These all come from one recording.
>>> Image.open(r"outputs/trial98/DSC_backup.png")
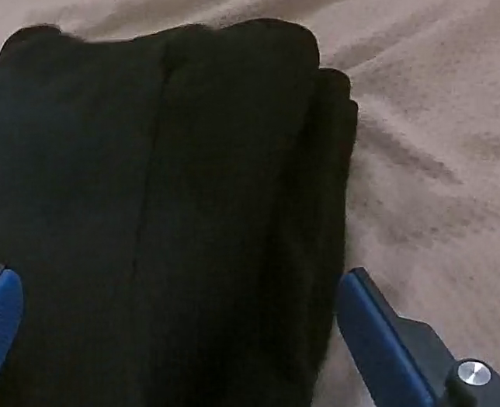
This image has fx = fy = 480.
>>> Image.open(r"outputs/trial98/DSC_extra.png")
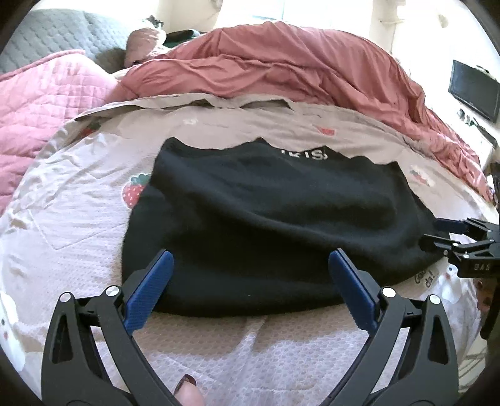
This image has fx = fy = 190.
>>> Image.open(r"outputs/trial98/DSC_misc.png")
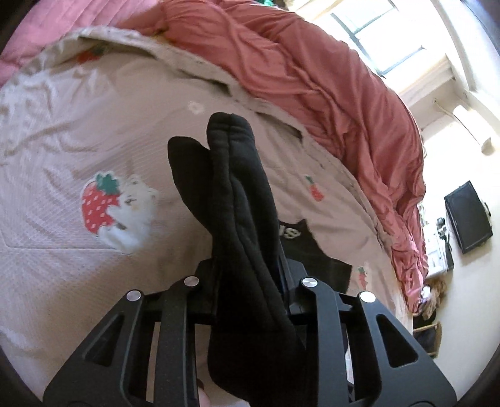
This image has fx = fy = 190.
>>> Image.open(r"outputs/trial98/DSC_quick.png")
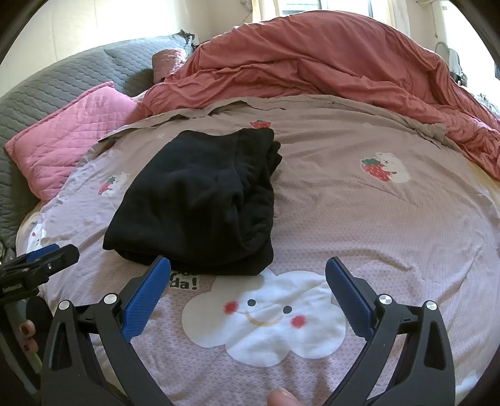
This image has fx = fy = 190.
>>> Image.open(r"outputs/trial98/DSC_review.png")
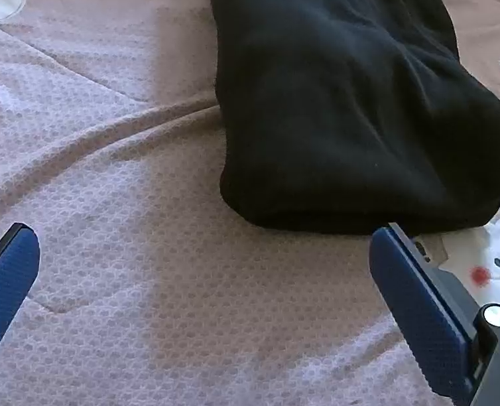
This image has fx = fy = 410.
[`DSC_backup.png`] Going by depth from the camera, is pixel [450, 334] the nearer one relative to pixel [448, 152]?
Yes.

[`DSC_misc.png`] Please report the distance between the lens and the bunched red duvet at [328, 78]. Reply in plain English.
Maybe 16.9 inches.

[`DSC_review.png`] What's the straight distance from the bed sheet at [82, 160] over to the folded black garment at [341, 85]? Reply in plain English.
Around 5.2 inches, point to point.

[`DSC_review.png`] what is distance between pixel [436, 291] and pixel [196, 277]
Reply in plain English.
It comes to 4.5 inches.

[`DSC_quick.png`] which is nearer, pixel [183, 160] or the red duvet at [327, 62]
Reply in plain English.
I'd say pixel [183, 160].

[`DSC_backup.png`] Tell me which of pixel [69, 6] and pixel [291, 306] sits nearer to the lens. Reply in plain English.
Pixel [291, 306] is closest.

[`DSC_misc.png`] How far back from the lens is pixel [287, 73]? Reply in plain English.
I'd say 16.6 inches.

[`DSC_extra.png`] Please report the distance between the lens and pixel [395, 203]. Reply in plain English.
About 8.2 inches from the camera.

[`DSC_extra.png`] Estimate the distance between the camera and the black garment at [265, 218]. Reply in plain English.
5.8 inches from the camera.

